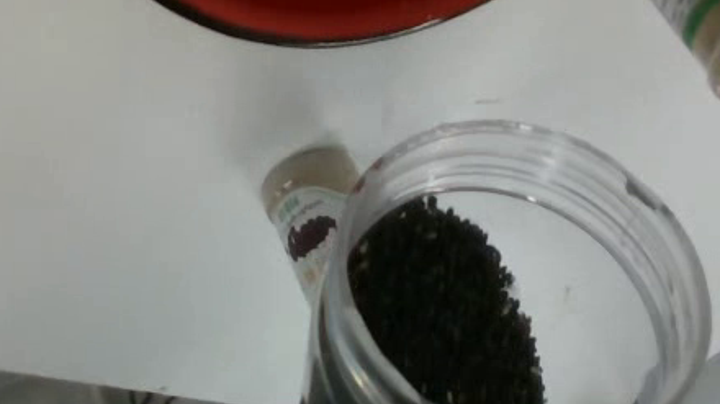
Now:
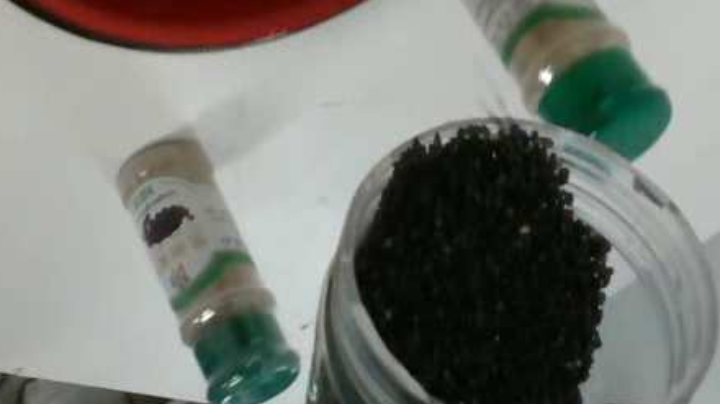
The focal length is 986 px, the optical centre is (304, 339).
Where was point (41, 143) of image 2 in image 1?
[186, 153]
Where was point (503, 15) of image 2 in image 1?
out of view
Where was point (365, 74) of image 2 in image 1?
[523, 66]
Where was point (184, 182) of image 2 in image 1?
[330, 191]
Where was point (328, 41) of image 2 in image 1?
[483, 32]
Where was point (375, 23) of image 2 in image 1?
[534, 10]
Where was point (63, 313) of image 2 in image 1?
[207, 328]
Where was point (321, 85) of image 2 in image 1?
[475, 81]
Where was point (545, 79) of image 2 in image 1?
out of view
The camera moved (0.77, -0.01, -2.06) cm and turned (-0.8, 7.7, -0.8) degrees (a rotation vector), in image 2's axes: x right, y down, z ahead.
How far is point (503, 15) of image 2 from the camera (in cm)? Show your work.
Match in image 1: out of view, so can't triangulate
Estimated depth ≈ 32.5 cm
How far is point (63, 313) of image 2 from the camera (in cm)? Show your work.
Match in image 1: (207, 328)
Lens distortion: small
With the camera's turn undone = (207, 328) rotated by (0.8, -7.7, 0.8) degrees = (71, 311)
Disparity in x = 71 − 63 = 8 px, too small to triangulate
Estimated depth ≈ 45.5 cm
